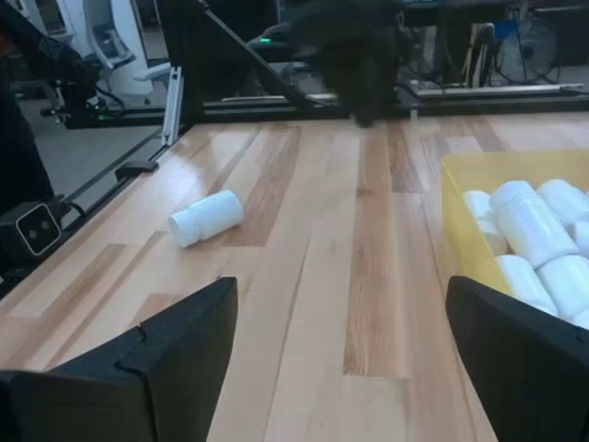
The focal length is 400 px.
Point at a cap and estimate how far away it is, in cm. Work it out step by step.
Position in the image: (185, 231)
Opposite edges: (177, 212), (192, 243)
Size in pixels = √((192 − 177)² + (243 − 212)²) = 34 px
Physical size ≈ 3.4 cm
Distance from the camera = focal length × physical size ÷ size in pixels = 400 × 3.4 ÷ 34 = 40.0 cm
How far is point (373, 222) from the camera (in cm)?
42.8
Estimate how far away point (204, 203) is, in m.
0.41
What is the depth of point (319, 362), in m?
0.28
